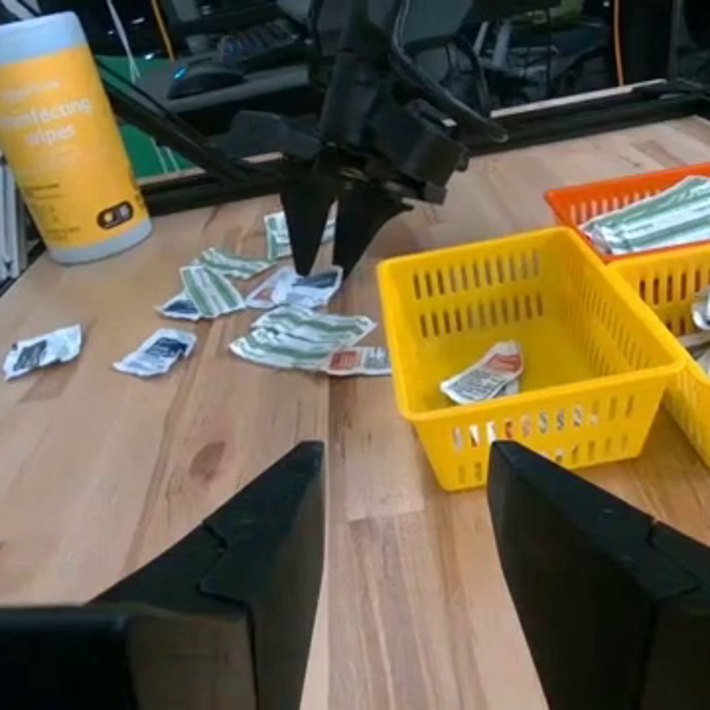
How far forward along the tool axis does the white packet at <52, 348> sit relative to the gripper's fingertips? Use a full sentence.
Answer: Depth-wise, along the approach, the white packet at <52, 348> lies in front of the fingers by 35.4cm.
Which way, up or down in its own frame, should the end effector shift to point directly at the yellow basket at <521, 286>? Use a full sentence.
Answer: To aim directly at the yellow basket at <521, 286>, the end effector must shift, in its own frame, down.
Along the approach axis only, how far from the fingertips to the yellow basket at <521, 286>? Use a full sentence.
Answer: The axial distance from the jaws to the yellow basket at <521, 286> is 27.6cm.
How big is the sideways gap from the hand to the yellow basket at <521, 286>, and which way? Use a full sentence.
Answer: The side-to-side move that centers the gripper on the yellow basket at <521, 286> is 8.9cm right.
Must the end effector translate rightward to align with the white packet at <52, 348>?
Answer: No.
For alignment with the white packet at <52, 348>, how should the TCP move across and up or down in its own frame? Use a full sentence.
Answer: The sideways and vertical offset from the gripper's axis to the white packet at <52, 348> is 23.5cm left and 10.6cm down.
